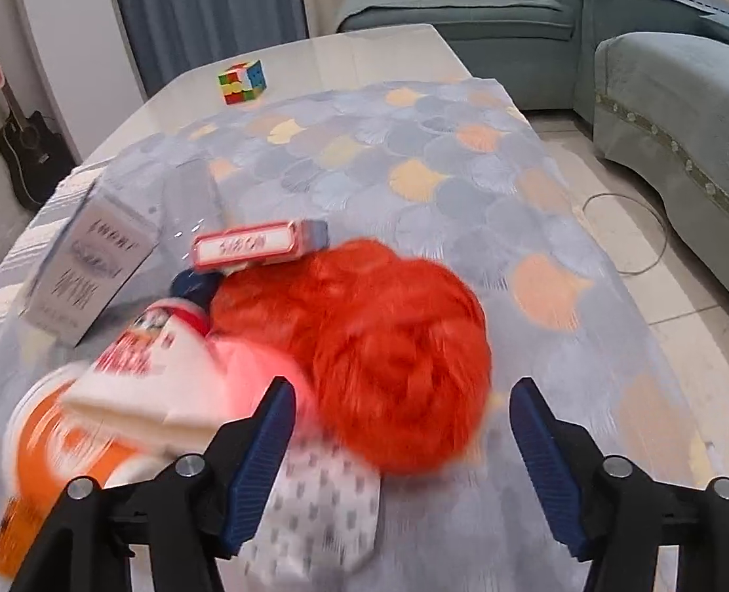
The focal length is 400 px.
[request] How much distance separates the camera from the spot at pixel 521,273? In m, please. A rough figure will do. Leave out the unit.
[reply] 0.23
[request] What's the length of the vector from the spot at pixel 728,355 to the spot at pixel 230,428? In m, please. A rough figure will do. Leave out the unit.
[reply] 0.82
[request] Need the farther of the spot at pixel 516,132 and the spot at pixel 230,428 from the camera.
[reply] spot at pixel 516,132
